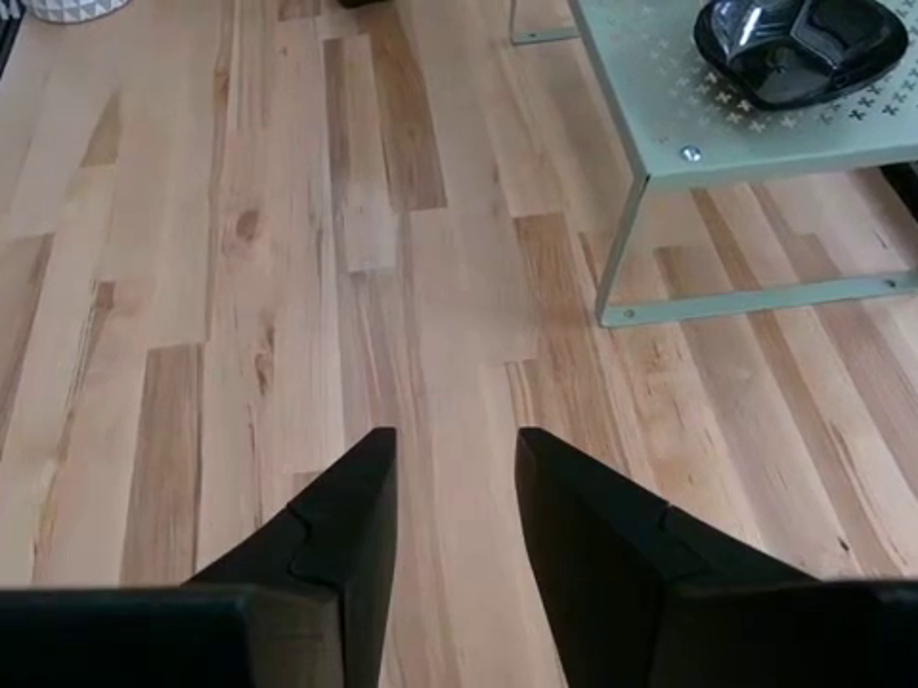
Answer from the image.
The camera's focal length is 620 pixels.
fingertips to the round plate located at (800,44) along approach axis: 22.5 centimetres
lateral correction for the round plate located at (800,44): right
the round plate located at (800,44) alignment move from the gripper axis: right by 17.4 centimetres, up by 8.6 centimetres
